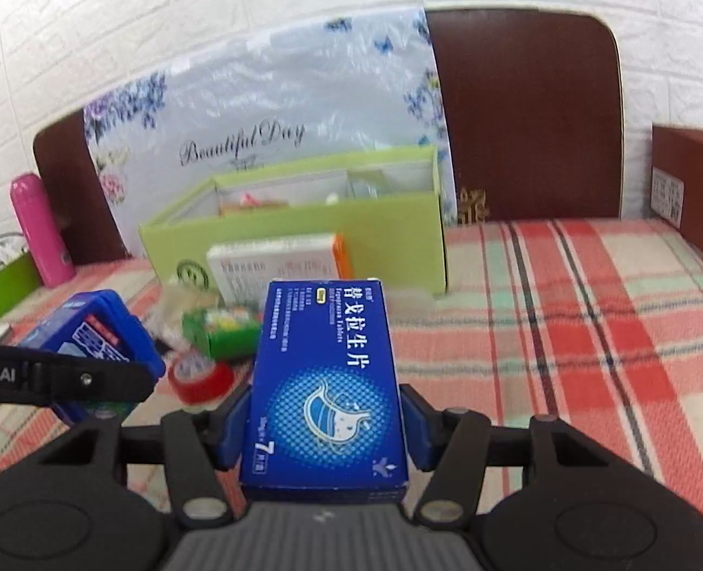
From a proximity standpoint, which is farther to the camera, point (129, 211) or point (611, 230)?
point (129, 211)

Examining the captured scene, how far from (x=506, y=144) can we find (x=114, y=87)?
1.706ft

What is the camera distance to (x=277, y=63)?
394 mm

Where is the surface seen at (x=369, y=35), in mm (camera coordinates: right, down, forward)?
(23, -261, 365)

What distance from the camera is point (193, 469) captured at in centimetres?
6.5

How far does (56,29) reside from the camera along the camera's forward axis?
16.00 inches

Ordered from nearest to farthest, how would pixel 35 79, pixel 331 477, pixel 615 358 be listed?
pixel 331 477 → pixel 615 358 → pixel 35 79

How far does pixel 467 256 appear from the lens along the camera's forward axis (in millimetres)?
370

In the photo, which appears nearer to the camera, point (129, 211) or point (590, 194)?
point (590, 194)

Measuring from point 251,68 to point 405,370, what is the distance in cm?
36.2

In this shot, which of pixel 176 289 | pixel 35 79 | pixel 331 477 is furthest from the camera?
pixel 35 79

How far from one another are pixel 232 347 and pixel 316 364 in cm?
15.6

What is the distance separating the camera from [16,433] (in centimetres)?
24.3

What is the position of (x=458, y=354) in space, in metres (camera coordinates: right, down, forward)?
(0.074, 0.047, 0.267)

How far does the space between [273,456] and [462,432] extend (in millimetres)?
55

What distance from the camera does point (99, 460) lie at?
0.06m

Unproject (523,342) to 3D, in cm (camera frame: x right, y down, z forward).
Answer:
(12.1, 3.9, 26.4)

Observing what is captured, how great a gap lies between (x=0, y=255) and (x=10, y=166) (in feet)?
0.58

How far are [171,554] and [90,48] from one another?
2.114 feet

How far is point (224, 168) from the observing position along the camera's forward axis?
469 millimetres

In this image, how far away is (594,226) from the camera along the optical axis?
0.37 m

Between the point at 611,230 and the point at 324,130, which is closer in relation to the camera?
the point at 611,230

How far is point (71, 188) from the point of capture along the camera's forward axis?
52.5 cm
